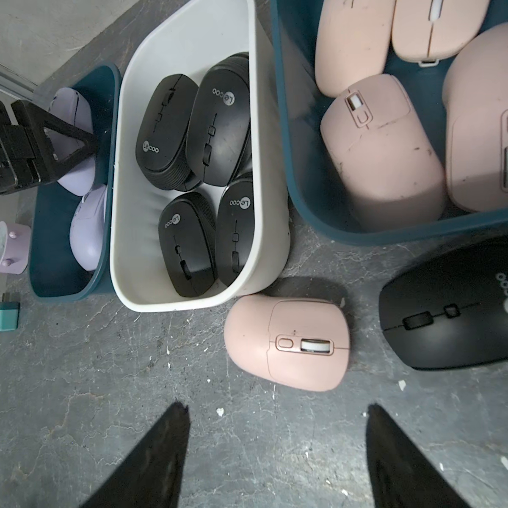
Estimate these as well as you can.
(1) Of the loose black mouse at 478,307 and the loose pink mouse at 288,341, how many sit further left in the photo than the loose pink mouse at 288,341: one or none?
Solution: None
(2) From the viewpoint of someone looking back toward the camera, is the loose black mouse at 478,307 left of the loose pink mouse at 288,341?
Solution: Yes
